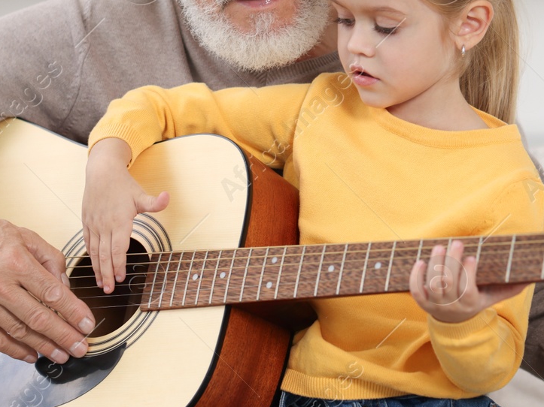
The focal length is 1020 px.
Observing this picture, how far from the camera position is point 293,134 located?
1.39 m

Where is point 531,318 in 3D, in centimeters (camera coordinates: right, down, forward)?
(36, 16, 143)

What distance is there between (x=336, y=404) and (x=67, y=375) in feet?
1.13

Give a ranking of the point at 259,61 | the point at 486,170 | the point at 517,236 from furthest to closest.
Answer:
the point at 259,61, the point at 486,170, the point at 517,236

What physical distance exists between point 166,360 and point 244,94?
39 centimetres

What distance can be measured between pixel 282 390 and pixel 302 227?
0.20 m

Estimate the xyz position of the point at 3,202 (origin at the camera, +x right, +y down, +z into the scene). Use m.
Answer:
(-0.39, 0.00, 1.50)

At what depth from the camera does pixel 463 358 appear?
1077 millimetres

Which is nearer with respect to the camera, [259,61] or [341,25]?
[341,25]

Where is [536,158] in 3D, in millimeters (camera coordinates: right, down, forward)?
(443, -75, 1697)

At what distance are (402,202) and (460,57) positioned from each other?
0.70 feet

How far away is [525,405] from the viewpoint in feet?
5.62

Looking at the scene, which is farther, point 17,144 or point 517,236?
point 17,144

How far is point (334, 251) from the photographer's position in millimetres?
1158

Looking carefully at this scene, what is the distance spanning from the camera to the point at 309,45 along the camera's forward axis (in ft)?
4.98

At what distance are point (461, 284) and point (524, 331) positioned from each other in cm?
21

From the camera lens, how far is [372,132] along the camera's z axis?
129 cm

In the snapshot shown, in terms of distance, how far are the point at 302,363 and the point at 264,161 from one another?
0.31m

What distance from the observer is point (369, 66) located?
1.22 metres

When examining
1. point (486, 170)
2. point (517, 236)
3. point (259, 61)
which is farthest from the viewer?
point (259, 61)

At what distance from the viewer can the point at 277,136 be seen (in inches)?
54.7

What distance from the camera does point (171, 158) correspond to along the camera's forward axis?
1.38m
